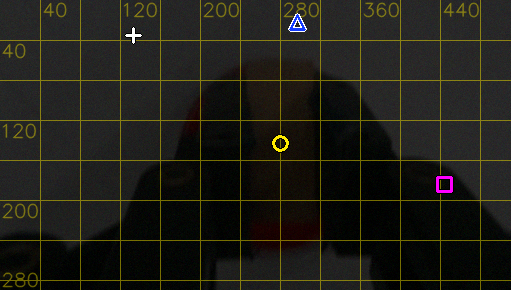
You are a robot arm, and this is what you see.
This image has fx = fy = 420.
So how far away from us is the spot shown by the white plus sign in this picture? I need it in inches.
7.6
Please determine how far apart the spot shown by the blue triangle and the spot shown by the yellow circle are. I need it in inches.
4.3
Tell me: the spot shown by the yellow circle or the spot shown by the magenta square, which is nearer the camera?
spot shown by the magenta square
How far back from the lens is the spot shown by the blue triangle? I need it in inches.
7.6
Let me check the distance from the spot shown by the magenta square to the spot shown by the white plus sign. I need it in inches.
6.2
